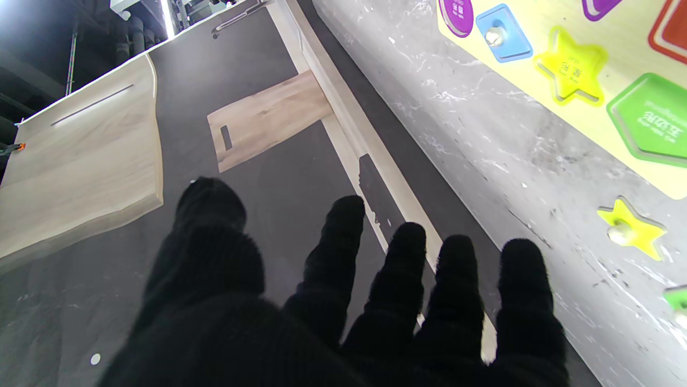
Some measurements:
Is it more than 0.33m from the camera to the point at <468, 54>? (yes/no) No
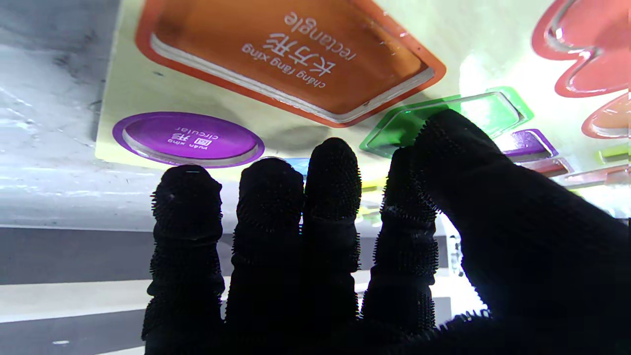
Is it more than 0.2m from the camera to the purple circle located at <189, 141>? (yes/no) No
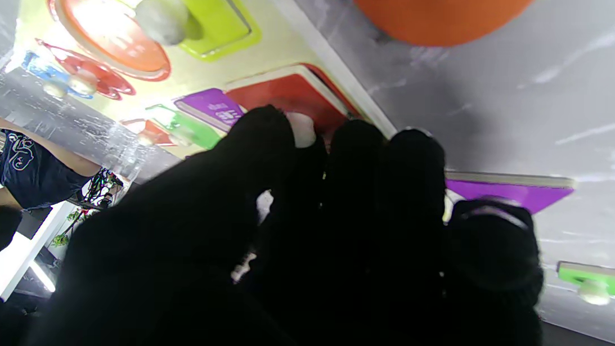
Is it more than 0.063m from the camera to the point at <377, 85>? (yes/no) Yes
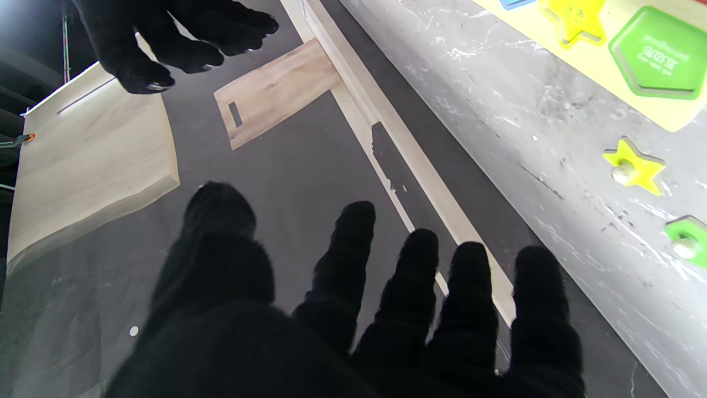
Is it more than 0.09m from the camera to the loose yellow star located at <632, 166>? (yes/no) Yes
